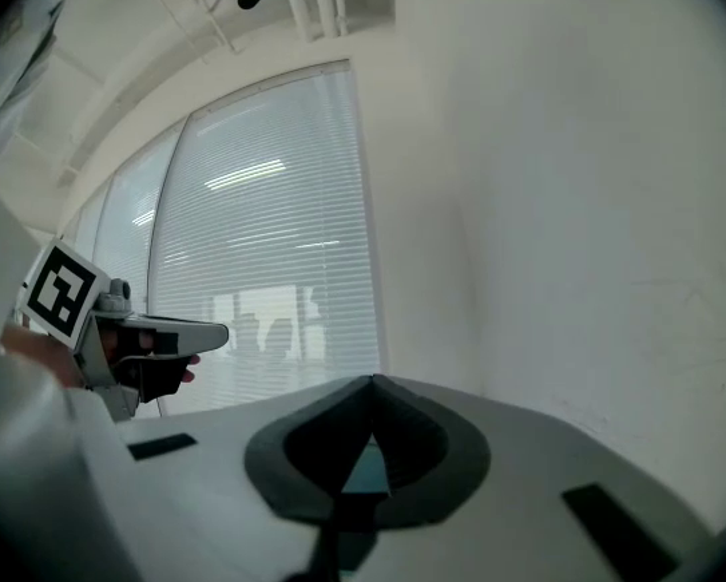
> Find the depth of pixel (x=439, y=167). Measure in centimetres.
about 56.6 cm
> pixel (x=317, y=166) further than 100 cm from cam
no
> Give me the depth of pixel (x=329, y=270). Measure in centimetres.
about 60.7 cm
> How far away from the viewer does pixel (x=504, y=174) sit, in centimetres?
about 30.0 cm
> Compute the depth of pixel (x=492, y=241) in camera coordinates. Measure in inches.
about 15.7 in
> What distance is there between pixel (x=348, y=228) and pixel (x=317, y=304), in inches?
about 10.0 in
